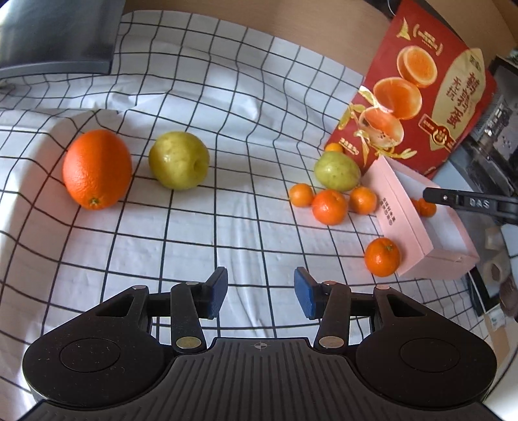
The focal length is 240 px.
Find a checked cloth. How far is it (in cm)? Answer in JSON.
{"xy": [227, 207], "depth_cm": 26.0}
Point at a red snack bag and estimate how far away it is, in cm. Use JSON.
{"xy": [418, 87], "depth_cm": 29.8}
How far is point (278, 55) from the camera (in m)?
0.34
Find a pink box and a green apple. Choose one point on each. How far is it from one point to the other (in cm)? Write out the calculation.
Pink box: at (405, 220), depth ≈ 29.2 cm
Green apple: at (337, 171), depth ≈ 31.5 cm
Difference across the image ≈ 11.7 cm
Depth difference = 31.5 − 29.2 = 2.3 cm
Total distance = √(difference across the image² + depth difference²) = √(11.7² + 2.3²) = 11.9 cm
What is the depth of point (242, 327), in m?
0.18
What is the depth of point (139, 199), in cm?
22.5
